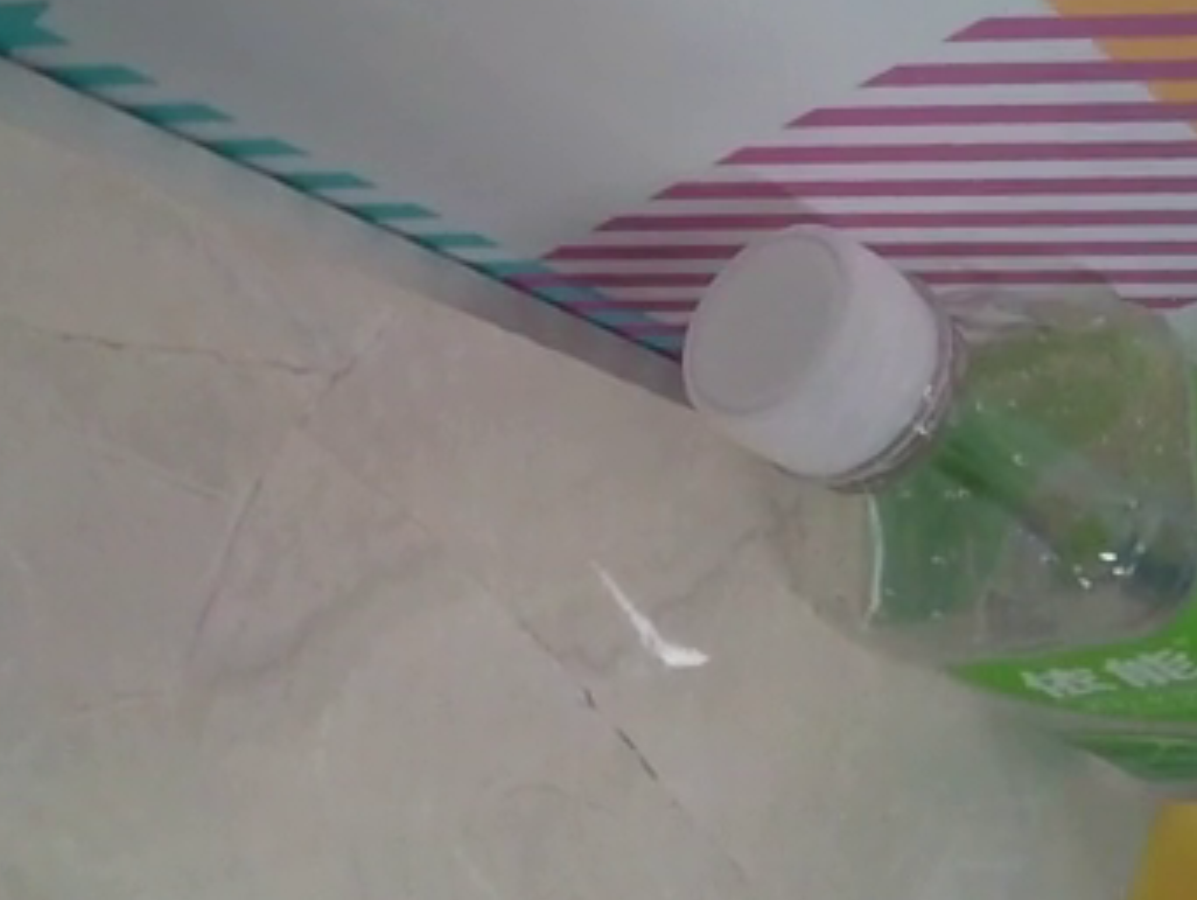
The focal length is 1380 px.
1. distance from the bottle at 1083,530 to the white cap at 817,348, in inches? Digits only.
2.0
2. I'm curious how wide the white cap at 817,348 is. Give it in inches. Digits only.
1.4
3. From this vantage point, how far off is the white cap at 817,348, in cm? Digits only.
18.3
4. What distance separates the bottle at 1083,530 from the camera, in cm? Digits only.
19.7
